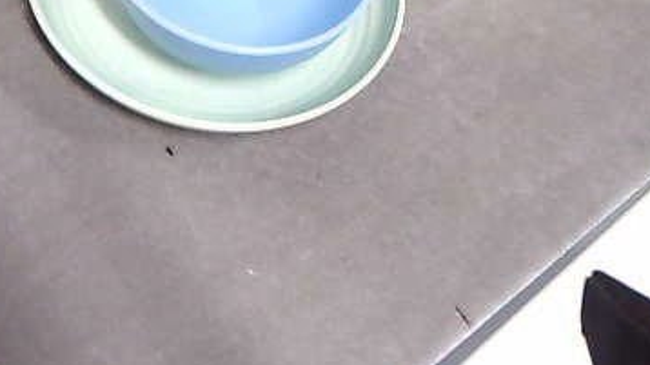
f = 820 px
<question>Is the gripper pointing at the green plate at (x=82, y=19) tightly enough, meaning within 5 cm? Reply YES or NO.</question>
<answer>NO</answer>
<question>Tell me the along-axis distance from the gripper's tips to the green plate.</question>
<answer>roughly 30.9 cm</answer>
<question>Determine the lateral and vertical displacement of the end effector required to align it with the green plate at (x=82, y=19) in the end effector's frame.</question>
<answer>10.3 cm left and 3.9 cm down</answer>
